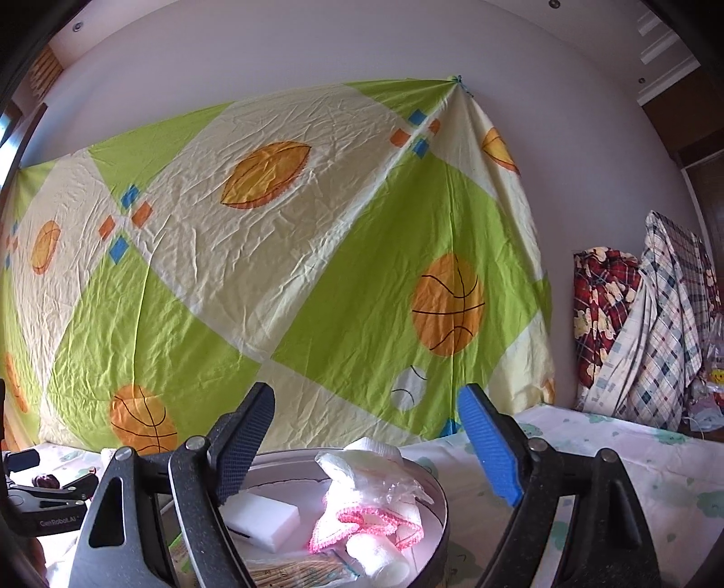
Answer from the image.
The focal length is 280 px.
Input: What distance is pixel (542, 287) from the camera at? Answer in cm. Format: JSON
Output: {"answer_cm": 44.2}
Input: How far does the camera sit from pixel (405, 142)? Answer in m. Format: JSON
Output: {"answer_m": 0.447}
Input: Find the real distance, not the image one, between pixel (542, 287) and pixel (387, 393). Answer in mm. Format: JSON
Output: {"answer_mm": 343}
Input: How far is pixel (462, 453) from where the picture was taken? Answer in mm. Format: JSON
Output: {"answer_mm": 354}
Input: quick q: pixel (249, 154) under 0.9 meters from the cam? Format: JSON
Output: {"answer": true}
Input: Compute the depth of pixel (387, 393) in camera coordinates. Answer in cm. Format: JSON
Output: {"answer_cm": 42.1}
